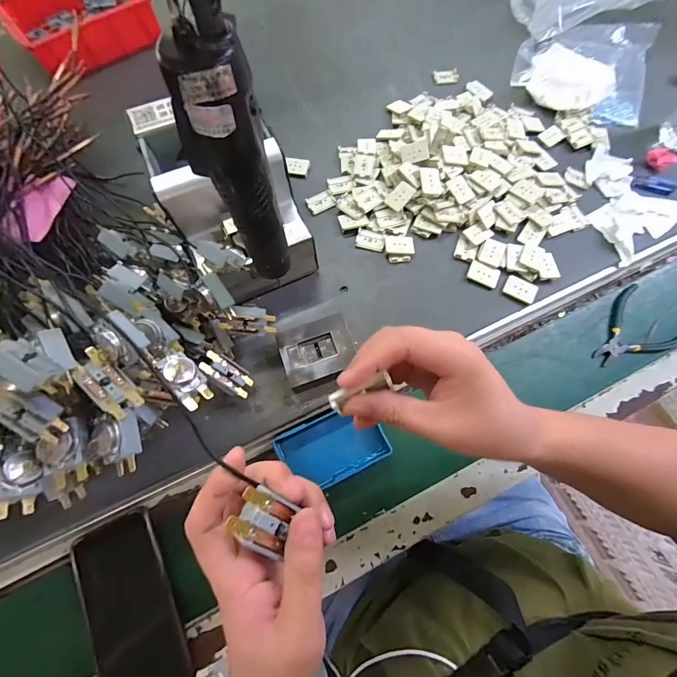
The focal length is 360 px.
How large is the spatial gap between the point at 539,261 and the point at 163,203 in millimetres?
433

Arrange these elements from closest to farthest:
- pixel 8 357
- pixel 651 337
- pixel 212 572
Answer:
pixel 212 572
pixel 8 357
pixel 651 337

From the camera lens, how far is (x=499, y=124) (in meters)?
0.492

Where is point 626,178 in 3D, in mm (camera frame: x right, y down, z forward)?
(403, -225, 470)

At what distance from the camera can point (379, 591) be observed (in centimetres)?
45.3

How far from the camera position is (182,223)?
0.367 m

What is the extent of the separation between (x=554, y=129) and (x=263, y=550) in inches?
24.92

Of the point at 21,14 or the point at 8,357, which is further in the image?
the point at 21,14

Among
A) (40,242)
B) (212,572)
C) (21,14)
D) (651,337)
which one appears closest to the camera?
(212,572)

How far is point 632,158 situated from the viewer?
1.569 ft

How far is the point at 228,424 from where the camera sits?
0.402 metres

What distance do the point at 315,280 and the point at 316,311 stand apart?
0.044 m

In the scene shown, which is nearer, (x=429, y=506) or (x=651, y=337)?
(x=429, y=506)

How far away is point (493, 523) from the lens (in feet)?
1.627

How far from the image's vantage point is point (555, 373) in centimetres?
44.9

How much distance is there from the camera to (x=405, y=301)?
1.463 ft

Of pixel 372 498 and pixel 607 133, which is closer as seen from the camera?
pixel 372 498

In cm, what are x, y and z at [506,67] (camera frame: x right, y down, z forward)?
(25.9, -41.8, 51.5)

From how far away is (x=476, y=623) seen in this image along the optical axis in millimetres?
330

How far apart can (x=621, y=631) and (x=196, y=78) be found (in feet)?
1.370

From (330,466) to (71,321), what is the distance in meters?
0.281

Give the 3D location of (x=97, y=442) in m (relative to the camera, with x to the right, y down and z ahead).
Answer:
(-0.181, 0.077, 0.289)

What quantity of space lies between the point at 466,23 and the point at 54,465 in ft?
2.745
